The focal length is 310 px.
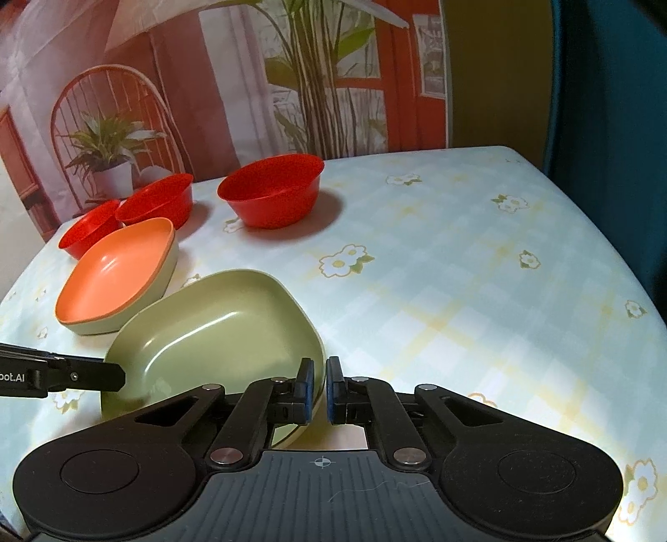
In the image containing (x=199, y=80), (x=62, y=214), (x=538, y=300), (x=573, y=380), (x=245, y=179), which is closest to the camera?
(x=573, y=380)

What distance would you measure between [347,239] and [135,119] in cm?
57.1

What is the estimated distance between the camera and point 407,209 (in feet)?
1.077

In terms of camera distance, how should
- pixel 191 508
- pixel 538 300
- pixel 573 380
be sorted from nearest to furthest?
pixel 191 508, pixel 573 380, pixel 538 300

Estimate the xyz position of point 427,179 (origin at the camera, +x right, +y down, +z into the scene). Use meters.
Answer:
(0.137, -0.150, 0.375)

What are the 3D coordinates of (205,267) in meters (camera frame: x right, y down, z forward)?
(-0.124, -0.027, 0.312)

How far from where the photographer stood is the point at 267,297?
0.207 m

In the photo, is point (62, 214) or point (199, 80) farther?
point (62, 214)

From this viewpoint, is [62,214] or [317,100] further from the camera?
[62,214]

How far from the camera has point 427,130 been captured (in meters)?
0.479

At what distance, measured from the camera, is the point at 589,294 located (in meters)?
0.204

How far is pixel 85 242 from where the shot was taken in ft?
1.081

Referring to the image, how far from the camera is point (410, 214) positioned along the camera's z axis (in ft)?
1.051

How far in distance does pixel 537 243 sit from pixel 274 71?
48.8 cm

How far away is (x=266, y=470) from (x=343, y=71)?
1.820 feet

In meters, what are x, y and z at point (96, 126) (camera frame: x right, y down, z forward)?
(-0.532, -0.392, 0.508)

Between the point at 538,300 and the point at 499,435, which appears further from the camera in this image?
the point at 538,300

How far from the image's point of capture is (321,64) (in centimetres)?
42.1

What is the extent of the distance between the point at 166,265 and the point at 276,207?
4.95 inches

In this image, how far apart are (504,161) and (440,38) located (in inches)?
9.30

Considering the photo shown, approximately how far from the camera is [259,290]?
210 mm

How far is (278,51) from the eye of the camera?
410mm

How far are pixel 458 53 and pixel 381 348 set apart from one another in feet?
1.717
